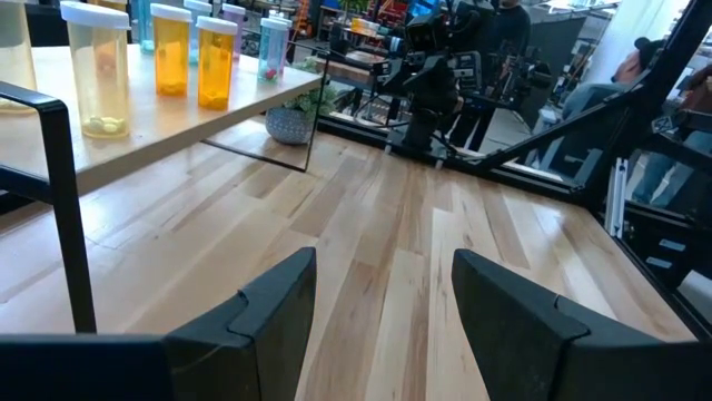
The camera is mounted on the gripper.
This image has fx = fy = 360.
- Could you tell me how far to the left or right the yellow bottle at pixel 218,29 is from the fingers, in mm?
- About 109 mm left.
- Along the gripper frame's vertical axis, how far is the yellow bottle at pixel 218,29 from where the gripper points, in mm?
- It's 84 mm up.
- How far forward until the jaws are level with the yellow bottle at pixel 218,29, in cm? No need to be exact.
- I'd say 18 cm.
